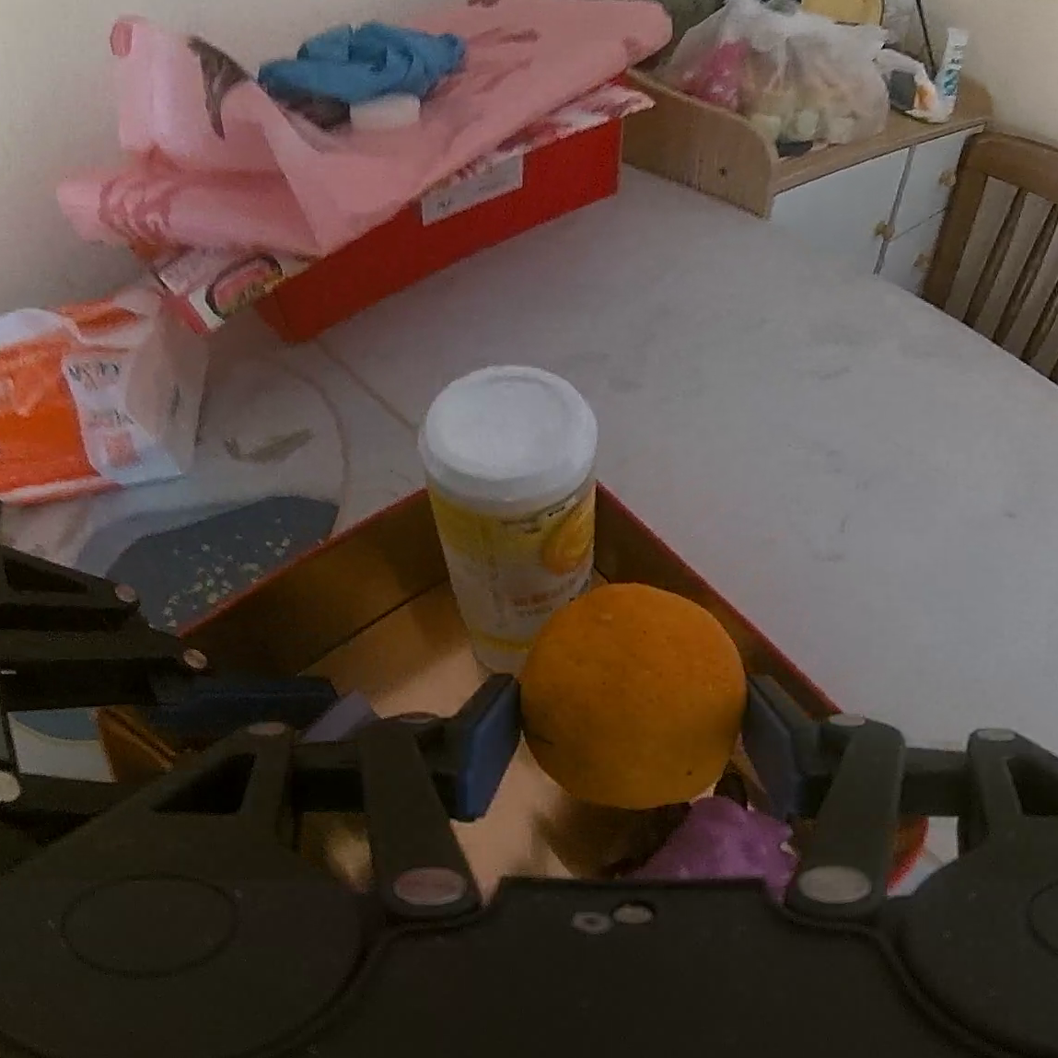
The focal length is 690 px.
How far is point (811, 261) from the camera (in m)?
0.438
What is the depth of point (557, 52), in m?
0.341
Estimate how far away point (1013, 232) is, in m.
0.790
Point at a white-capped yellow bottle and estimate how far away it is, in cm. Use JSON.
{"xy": [508, 438], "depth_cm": 16.2}
